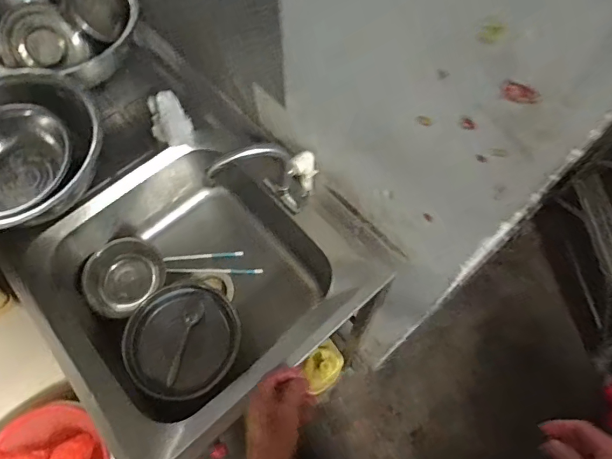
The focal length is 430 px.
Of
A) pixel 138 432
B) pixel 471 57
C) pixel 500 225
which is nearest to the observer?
pixel 471 57

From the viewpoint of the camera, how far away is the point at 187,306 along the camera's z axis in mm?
841

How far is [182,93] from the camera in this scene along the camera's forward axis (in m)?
0.961

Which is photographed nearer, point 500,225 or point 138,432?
point 500,225

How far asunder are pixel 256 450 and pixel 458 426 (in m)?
1.078

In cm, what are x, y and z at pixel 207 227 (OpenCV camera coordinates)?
(-23.0, -0.6, 99.4)

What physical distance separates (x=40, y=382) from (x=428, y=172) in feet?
3.748

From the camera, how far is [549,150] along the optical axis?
393 millimetres

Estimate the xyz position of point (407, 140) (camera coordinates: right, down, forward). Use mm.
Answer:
(125, -110, 538)

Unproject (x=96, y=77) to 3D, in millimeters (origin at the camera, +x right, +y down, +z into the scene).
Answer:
(-461, -335, 925)

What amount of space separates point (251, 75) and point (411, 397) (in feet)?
3.658

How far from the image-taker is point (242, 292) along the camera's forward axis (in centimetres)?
91.1

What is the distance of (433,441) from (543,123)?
4.052 ft

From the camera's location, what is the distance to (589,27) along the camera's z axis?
304 millimetres

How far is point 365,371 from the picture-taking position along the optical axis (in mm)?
1428

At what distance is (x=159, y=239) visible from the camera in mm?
987

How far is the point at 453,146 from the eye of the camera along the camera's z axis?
1.579 feet

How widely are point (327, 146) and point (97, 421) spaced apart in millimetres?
552

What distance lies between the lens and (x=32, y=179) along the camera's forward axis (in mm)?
859

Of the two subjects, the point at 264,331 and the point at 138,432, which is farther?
the point at 264,331

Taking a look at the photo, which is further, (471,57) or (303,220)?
(303,220)

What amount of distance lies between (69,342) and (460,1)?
0.714 m

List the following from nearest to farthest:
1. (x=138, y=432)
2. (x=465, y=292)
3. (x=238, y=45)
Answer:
(x=138, y=432), (x=238, y=45), (x=465, y=292)
